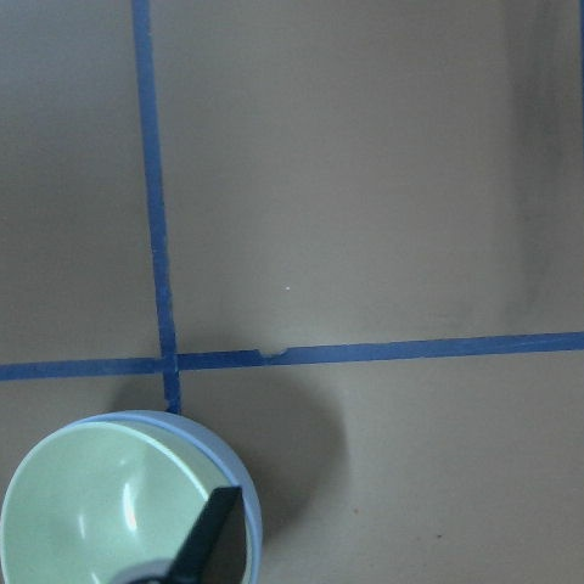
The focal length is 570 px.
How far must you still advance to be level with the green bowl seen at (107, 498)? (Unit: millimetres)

Approx. 157 millimetres

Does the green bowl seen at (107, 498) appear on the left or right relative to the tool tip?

Left

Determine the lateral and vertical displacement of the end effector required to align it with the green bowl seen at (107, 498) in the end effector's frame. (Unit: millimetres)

Left 164 millimetres, down 79 millimetres

